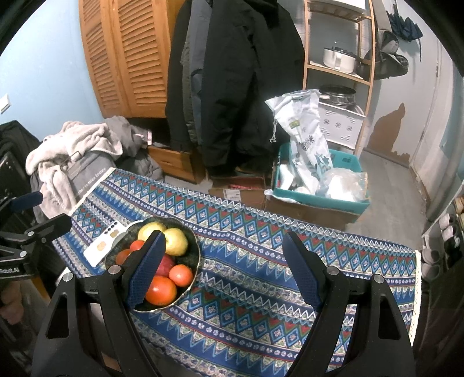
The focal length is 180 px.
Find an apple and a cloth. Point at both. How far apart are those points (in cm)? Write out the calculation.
Apple: pixel (176, 240), depth: about 34.5 cm
Cloth: pixel (255, 51), depth: about 45.0 cm
Offset across the image: about 58.0 cm
Depth offset = 45.0 - 34.5 = 10.5 cm
Distance = sqrt(offset across the image^2 + depth offset^2) = sqrt(58.0^2 + 10.5^2) = 58.9 cm
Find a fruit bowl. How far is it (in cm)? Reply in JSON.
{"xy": [190, 258], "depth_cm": 35.1}
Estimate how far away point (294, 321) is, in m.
0.267
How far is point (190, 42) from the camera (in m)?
0.448
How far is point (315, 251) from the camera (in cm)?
36.4
